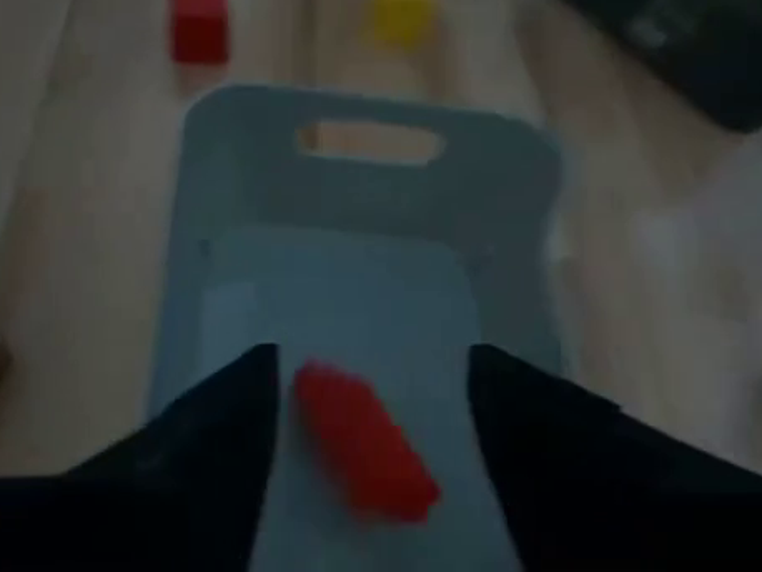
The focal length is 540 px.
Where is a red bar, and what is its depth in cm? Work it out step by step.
Pixel: (363, 441)
Edge pixels: (304, 365), (412, 523)
Apparent size = √((412 - 304)² + (523 - 365)²) = 191 px
Physical size ≈ 6.8 cm
Distance from the camera = focal length · physical size / apparent size = 540 · 6.8 / 191 = 19.2 cm
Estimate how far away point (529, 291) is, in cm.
20.6
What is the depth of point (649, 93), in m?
0.36
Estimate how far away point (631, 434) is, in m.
0.07
